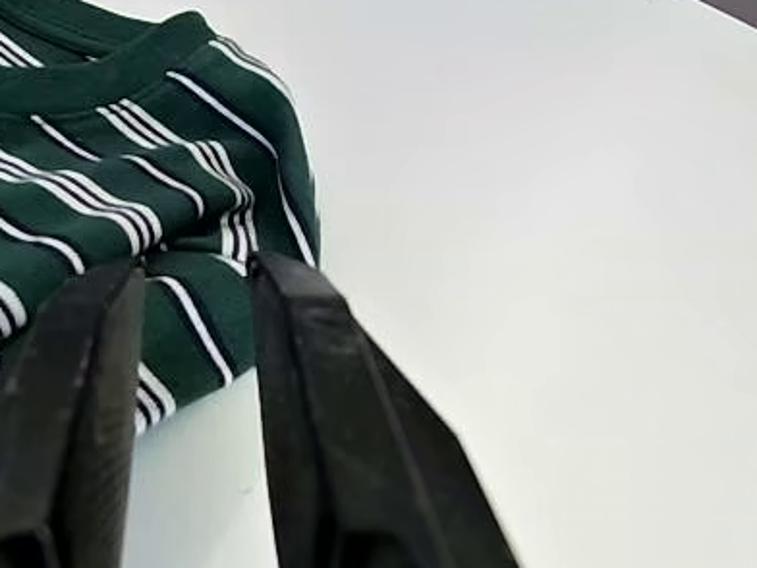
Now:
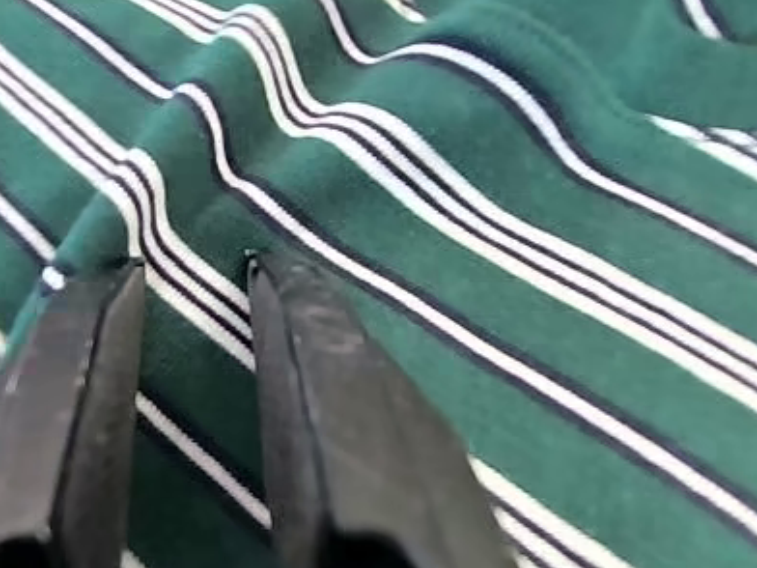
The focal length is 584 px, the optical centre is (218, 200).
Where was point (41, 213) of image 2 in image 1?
out of view
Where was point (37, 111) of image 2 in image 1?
out of view
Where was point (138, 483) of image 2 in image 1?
moved
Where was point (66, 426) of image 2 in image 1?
on the gripper
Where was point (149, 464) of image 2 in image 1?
moved
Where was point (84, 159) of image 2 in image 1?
out of view
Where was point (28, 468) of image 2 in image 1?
on the gripper
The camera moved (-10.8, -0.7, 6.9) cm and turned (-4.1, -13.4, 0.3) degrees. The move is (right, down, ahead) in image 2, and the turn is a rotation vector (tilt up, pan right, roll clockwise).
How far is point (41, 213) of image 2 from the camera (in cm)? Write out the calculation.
Match in image 1: out of view, so can't triangulate
Depth ≈ 10.4 cm
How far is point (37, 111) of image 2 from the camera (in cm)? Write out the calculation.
Match in image 1: out of view, so can't triangulate
Depth ≈ 11.6 cm
